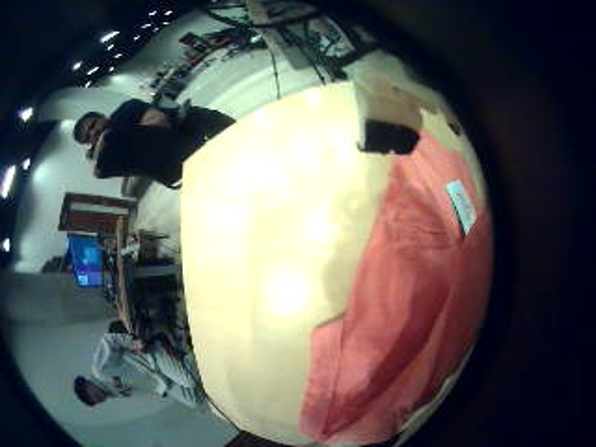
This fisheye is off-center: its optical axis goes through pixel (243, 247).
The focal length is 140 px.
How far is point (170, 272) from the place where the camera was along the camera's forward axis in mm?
1008

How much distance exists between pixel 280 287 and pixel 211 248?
0.137m

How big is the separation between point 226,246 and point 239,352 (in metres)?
0.186

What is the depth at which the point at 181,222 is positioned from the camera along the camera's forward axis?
31.0 cm

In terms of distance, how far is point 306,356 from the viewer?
0.142 m

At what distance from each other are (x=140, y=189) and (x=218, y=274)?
4237mm

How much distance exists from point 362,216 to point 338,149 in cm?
8.7

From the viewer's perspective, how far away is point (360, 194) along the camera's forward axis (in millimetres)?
115

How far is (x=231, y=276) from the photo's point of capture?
0.706 feet

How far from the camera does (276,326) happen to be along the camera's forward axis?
0.169 meters

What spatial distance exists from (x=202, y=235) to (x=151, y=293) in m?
1.991

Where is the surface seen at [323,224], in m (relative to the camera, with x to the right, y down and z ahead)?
(0.088, -0.026, 0.140)

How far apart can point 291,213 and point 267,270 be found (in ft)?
0.262

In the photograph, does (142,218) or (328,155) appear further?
(142,218)

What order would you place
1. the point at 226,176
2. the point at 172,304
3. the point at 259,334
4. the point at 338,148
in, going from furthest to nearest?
the point at 172,304, the point at 226,176, the point at 259,334, the point at 338,148

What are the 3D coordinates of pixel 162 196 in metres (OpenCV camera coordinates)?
(-1.490, -0.951, 2.262)

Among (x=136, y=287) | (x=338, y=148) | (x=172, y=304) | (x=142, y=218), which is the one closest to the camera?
(x=338, y=148)

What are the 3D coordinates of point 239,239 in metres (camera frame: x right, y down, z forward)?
(-0.006, -0.013, 0.208)

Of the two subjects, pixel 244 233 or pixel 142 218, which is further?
pixel 142 218

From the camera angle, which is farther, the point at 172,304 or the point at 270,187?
the point at 172,304

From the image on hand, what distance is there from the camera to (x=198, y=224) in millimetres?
269

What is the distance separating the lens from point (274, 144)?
173 millimetres

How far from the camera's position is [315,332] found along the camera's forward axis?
0.127 m
